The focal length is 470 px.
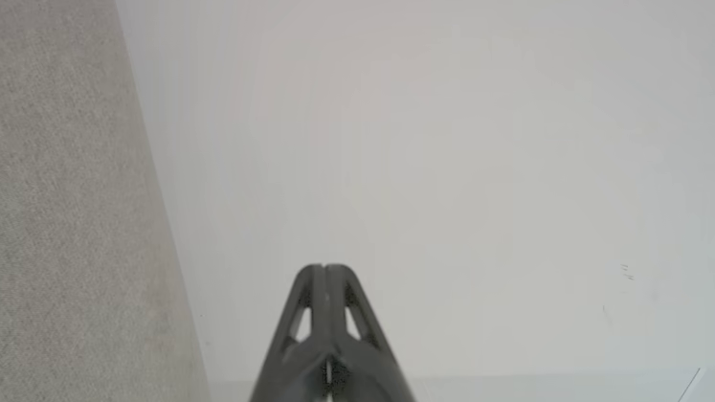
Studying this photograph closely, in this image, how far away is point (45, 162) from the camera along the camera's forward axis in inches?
8.62

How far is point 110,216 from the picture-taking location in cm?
27.9

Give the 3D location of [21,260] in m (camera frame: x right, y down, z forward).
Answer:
(-0.149, 0.026, 0.198)

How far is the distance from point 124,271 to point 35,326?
0.288ft

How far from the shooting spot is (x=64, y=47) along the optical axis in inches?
9.45

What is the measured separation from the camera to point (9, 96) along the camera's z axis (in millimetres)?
196

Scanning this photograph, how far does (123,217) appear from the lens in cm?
29.7

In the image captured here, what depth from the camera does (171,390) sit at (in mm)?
357

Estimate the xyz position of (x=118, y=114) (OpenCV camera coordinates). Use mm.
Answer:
(-156, -57, 298)

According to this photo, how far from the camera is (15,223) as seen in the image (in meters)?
0.196

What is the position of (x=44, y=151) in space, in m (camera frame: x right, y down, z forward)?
(-0.152, -0.024, 0.218)

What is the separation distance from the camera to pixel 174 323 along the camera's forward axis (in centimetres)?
37.6

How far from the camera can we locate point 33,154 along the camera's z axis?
211 mm
